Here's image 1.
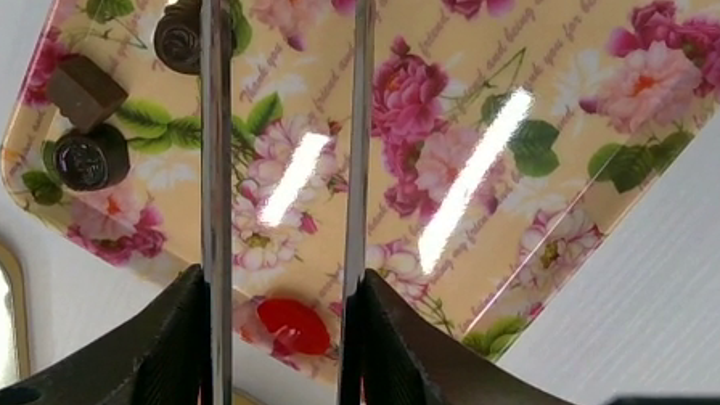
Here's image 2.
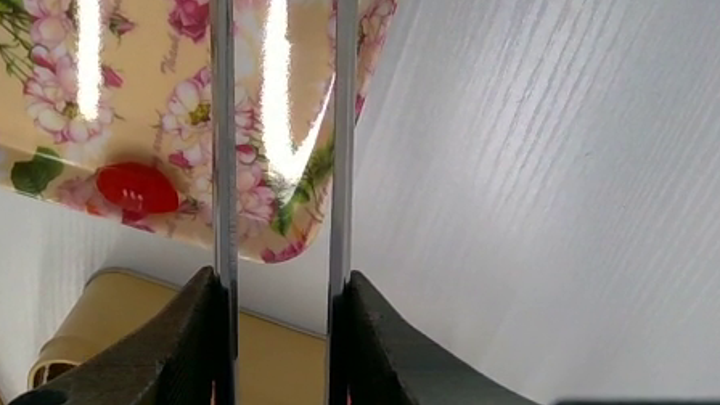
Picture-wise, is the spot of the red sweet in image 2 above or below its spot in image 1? above
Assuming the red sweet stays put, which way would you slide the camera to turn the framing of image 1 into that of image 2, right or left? right
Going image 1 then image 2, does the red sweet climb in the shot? yes
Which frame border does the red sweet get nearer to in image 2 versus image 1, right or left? left
